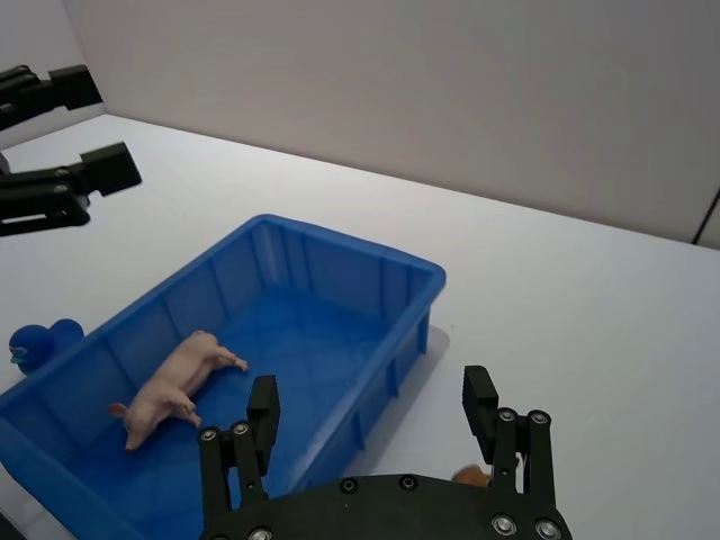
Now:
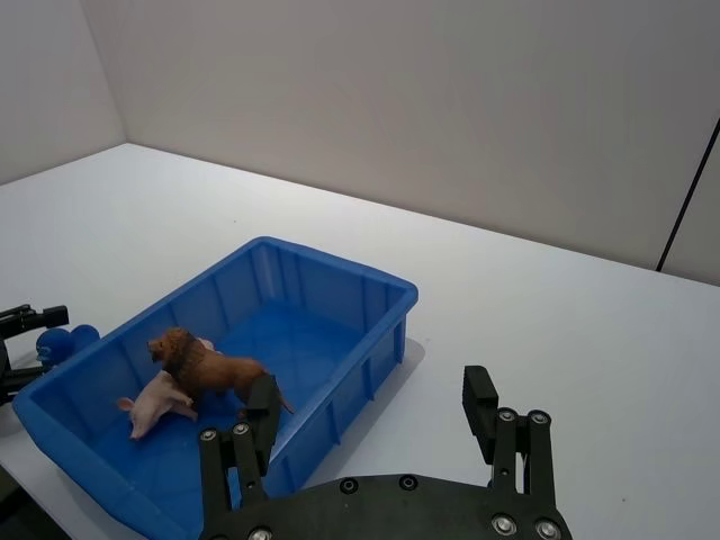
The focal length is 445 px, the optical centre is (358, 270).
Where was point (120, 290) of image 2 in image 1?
[107, 277]
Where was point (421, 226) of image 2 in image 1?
[435, 200]
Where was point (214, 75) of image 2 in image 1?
[202, 37]
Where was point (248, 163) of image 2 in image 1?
[242, 135]
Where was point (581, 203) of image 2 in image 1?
[614, 171]
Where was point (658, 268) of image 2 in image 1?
[695, 240]
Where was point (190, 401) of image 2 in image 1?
[192, 405]
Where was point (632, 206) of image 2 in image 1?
[673, 173]
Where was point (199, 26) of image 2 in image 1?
out of view
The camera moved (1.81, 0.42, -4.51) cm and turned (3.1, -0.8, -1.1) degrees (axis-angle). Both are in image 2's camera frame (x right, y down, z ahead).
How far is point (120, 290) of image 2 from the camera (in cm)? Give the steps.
Same point in image 1: (107, 277)
Lens distortion: small
Corrected for the turn = (107, 277) rotated by (-3.1, 0.8, 1.1) degrees = (114, 296)
Shift in x = 114 - 120 = -6 px, too small to triangulate
Depth by eye ≈ 48.8 cm
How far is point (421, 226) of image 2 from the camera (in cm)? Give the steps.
Same point in image 1: (435, 200)
Lens distortion: small
Corrected for the turn = (435, 200) rotated by (-3.1, 0.8, 1.1) degrees = (442, 226)
Shift in x = 442 - 421 = 21 px
Pixels from centre = 442 - 358 = 84 px
Depth = (focal length * move right - pixels from centre * move ahead) / shift = (445 * 1.81 - 84 * (-4.51)) / 21 = (805.45 - (-378.84)) / 21 = 1184.29 / 21 = 56.4 cm
